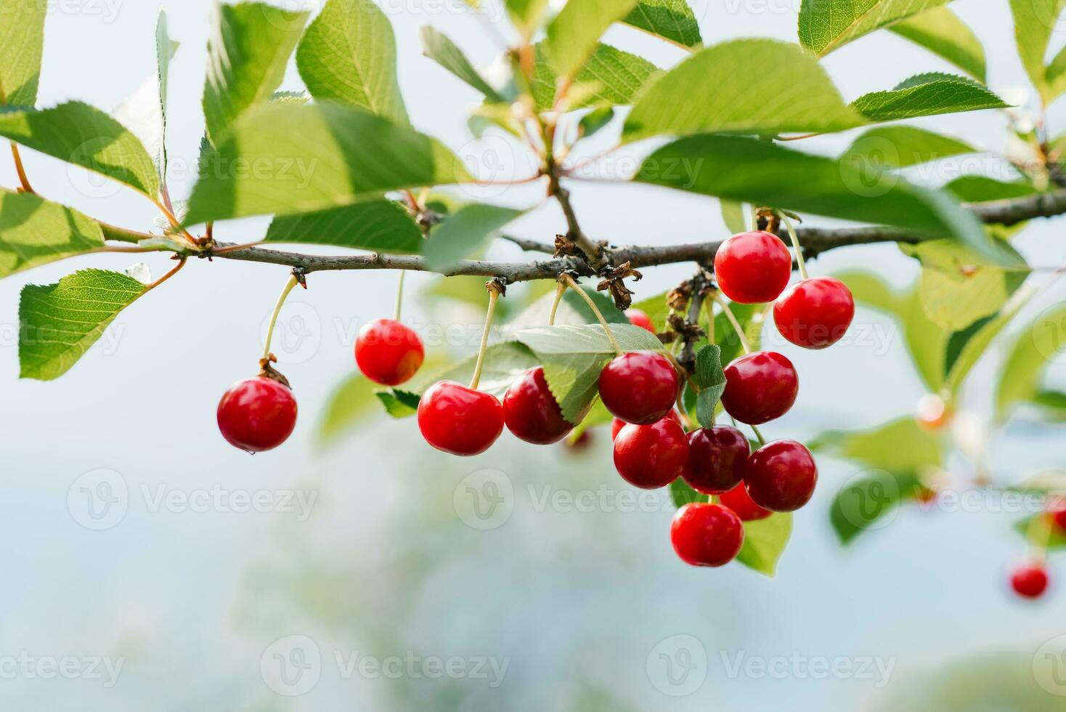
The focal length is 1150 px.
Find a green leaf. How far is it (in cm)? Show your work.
Pixel: (809, 187)
Edge pixels: (653, 155), (1014, 257)
Span in pixels = √((1014 − 653)² + (257 − 155)²) = 375 px
Real span ≈ 7.4 cm
Distance from the camera = focal length × real span ÷ span in pixels = 1150 × 7.4 ÷ 375 = 22.7 cm
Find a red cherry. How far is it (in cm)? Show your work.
Pixel: (460, 418)
Edge pixels: (418, 406), (502, 431)
Span in pixels = √((502 − 418)² + (431 − 406)²) = 88 px
Real span ≈ 2.2 cm
Distance from the camera = focal length × real span ÷ span in pixels = 1150 × 2.2 ÷ 88 = 28.8 cm
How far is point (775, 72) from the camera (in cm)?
22.2
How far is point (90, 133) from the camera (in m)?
0.263
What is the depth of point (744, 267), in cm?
29.2
